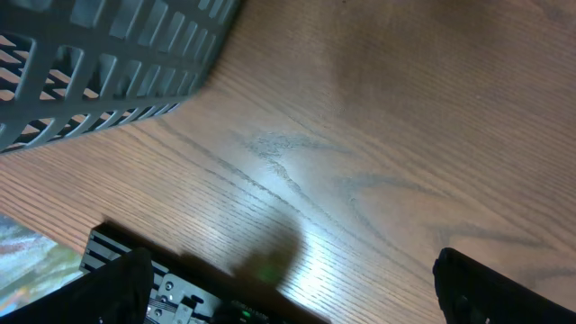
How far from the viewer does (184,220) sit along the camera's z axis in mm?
341

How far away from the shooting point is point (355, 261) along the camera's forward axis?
323 mm

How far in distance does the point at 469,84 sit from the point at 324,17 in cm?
15.4

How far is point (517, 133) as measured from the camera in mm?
280

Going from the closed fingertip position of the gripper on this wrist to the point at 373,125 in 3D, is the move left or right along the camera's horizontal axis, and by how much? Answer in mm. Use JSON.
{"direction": "right", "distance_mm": 86}

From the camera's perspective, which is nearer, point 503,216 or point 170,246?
point 503,216

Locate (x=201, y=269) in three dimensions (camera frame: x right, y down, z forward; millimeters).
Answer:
(-106, 128, 349)

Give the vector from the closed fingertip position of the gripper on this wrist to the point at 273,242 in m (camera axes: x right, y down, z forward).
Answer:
(-0.018, 0.057, 0.237)

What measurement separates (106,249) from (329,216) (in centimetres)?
26.2

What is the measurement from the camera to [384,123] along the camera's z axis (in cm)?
29.4

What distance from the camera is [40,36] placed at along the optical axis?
0.112 metres

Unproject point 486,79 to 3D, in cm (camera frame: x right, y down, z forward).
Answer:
(18.7, -7.9, 27.5)

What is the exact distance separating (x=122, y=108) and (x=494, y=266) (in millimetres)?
375

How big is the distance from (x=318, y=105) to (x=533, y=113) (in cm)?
20.5

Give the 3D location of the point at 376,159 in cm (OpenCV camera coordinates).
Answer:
(9.0, -0.3, 30.1)

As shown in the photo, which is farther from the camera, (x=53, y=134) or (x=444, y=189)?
(x=444, y=189)

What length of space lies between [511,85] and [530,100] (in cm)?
2.3

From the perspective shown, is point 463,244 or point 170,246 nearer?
point 463,244

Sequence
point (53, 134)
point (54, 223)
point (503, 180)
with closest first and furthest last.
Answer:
point (53, 134) → point (503, 180) → point (54, 223)

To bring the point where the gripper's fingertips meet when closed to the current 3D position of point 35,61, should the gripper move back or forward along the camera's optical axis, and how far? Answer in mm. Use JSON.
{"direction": "forward", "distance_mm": 21}

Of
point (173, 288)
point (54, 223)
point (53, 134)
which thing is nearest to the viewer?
point (53, 134)

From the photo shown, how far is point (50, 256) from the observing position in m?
0.374

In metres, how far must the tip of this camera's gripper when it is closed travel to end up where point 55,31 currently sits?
0.128

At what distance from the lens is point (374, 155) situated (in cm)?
30.1

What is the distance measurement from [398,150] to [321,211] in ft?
0.334

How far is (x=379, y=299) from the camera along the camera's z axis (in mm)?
327

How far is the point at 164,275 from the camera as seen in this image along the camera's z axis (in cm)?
32.7
